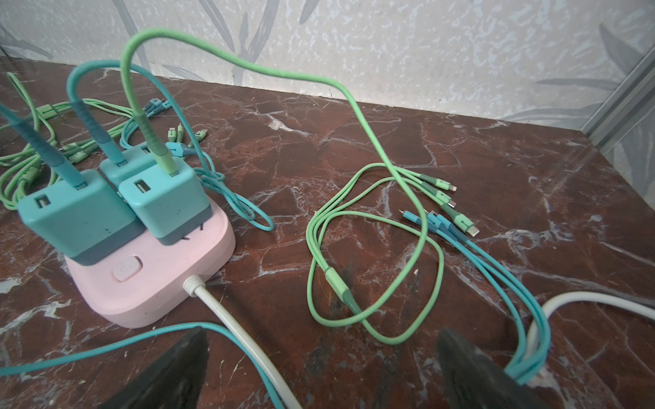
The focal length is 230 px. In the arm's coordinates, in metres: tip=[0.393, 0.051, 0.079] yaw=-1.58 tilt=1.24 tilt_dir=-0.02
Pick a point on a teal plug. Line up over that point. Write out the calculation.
Teal plug: pixel (140, 159)
Spot straight below the gripper: (314, 375)
Offset right in the image ≈ -0.118 m
Offset up in the image ≈ 0.101 m
Image right, in the arm's axes = (cos(yaw), sin(yaw)) = (cos(-1.58), sin(-1.58)) = (-0.009, -1.000)
Image up, in the arm's axes = (-sin(yaw), cos(yaw)) = (1.000, -0.009)
Move = offset right * image right + offset up * image up = -0.118 * (-0.009, -1.000) + 0.101 * (1.000, -0.009) = (0.102, 0.117) m
New position = tip + move = (0.393, 0.051) + (0.102, 0.117) = (0.495, 0.168) m
Distance to move = sqrt(0.102^2 + 0.117^2) = 0.155 m
Lined up to begin with (within 0.02 m)? 0.155 >= 0.02, so no
